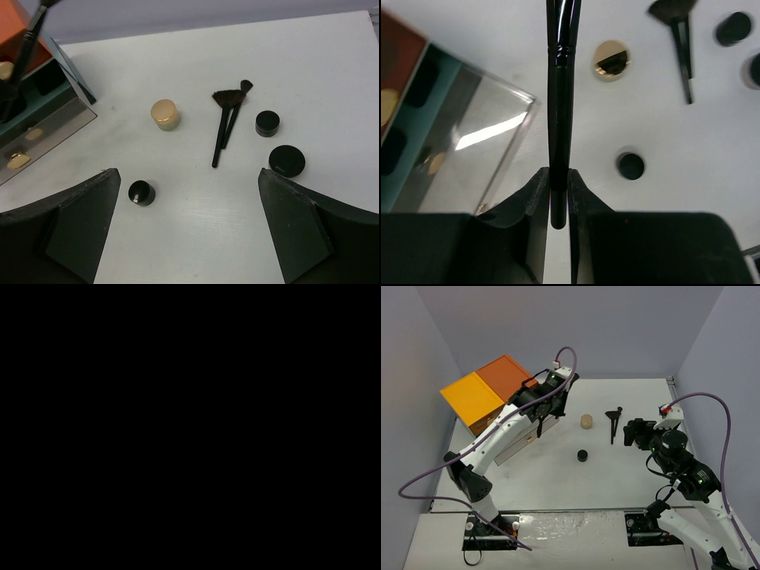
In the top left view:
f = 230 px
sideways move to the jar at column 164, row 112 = 0.050 m left
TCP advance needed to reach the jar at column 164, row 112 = 0.288 m
